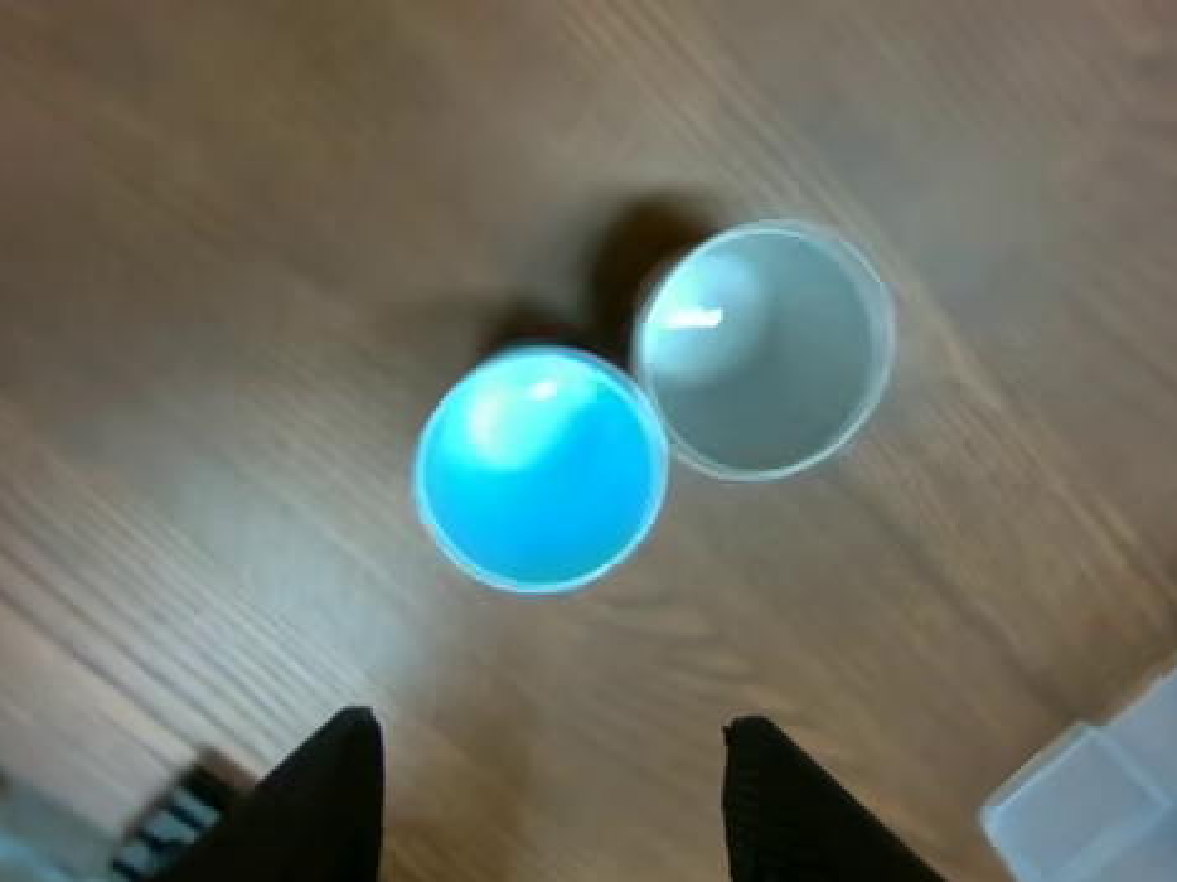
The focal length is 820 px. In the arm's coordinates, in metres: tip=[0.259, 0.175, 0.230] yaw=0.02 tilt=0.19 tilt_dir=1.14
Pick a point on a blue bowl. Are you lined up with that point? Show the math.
Blue bowl: pixel (543, 449)
Spot straight below the gripper: (513, 412)
Error right in the image: about 0.010 m
Error up in the image: about -0.014 m
Image right, in the arm's axes = (cos(yaw), sin(yaw)) = (cos(0.02), sin(0.02)) = (1.000, 0.020)
Image up, in the arm's axes = (-sin(yaw), cos(yaw)) = (-0.020, 1.000)
Move = error right * image right + error up * image up = 0.010 * (1.000, 0.020) + (-0.014) * (-0.020, 1.000) = (0.010, -0.014) m
Target = tip + move = (0.259, 0.175) + (0.010, -0.014) = (0.269, 0.161) m
Distance to move = sqrt(0.010^2 + (-0.014)^2) = 0.017 m
Lined up (within 0.02 m)? 0.017 < 0.02, so yes
